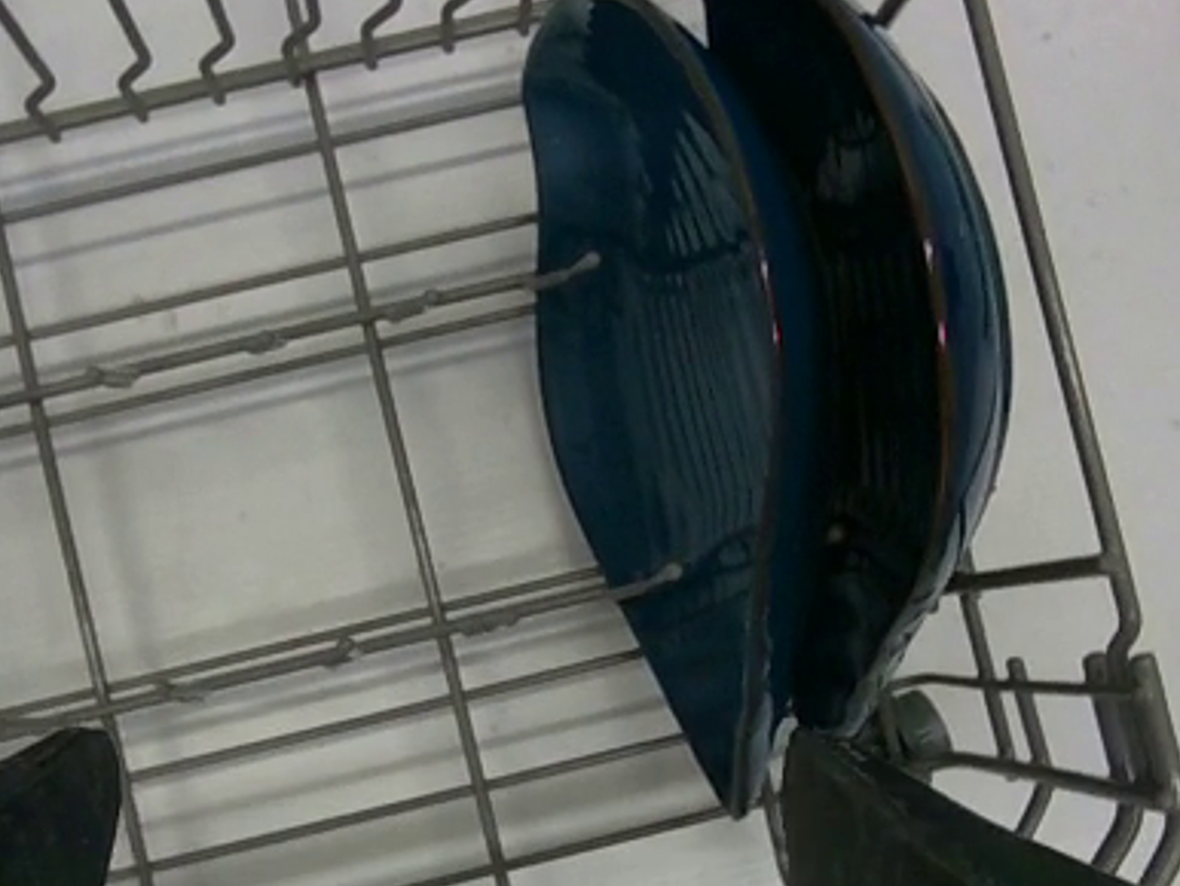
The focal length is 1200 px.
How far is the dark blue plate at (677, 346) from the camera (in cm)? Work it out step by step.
Physical size ~ 18.5 cm
Edges: (659, 12), (702, 765)
Size in pixels = sqrt((702 - 659)**2 + (765 - 12)**2) = 754 px
Depth = focal length * physical size / size in pixels = 1200 * 18.5 / 754 = 29.4 cm
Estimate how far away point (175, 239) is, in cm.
39.9
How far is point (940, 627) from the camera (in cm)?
41.0
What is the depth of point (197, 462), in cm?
40.6
